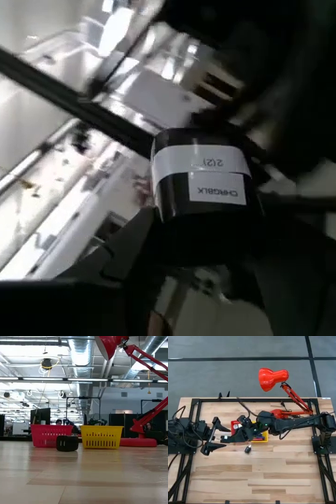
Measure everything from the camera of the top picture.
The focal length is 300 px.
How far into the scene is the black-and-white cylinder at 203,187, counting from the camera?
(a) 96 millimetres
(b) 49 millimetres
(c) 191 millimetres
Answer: a
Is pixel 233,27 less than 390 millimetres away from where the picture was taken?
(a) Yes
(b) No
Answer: a
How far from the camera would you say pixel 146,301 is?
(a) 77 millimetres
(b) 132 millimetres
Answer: a
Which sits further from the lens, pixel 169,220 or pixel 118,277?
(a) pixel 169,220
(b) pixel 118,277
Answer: a
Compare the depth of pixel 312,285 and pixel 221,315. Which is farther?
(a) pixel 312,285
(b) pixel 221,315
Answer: b
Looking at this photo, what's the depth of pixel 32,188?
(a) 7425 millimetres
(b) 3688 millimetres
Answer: b
